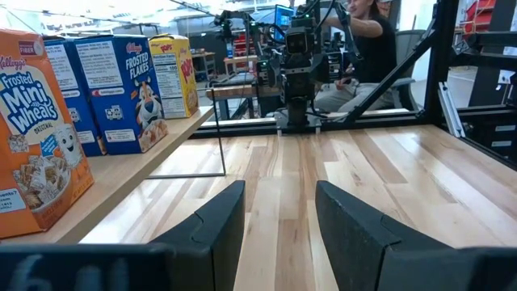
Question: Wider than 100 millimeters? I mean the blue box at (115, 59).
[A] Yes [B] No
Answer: B

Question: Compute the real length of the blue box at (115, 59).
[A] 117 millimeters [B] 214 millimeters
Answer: A

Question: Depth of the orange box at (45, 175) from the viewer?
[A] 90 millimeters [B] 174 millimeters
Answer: B

